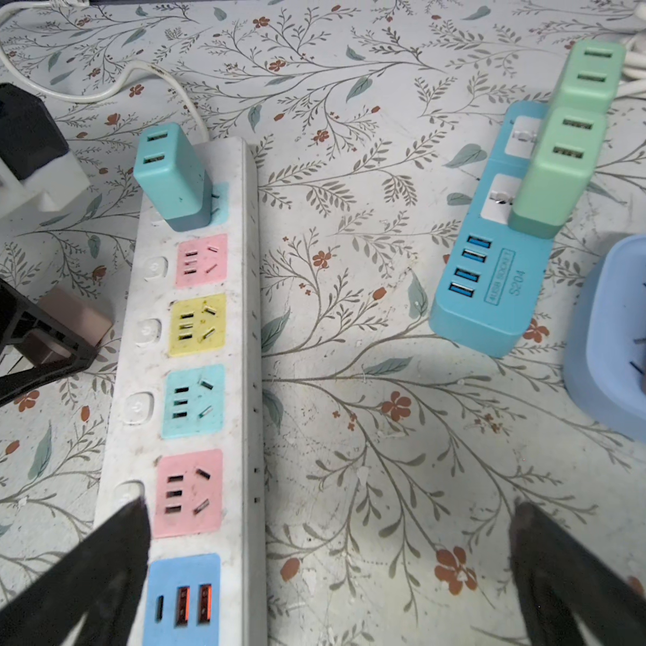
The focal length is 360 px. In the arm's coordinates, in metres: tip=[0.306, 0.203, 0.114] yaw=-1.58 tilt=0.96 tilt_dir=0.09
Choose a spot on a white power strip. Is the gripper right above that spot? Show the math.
White power strip: at (189, 358)
Where the gripper would land: (356, 520)
Gap right in the picture ≈ -0.088 m
Gap up in the picture ≈ 0.075 m
Picture right, in the arm's axes = (cos(yaw), sin(yaw)) = (cos(-1.58), sin(-1.58)) = (-0.009, -1.000)
Picture up, in the arm's axes = (-sin(yaw), cos(yaw)) = (1.000, -0.009)
Move = gap right × picture right + gap up × picture up = -0.088 × (-0.009, -1.000) + 0.075 × (1.000, -0.009) = (0.076, 0.087) m
Target = tip + move = (0.306, 0.203) + (0.076, 0.087) = (0.382, 0.290) m
Length of the move = √(0.076² + 0.087²) = 0.116 m
Lined up (within 0.02 m)? 0.116 ≥ 0.02, so no
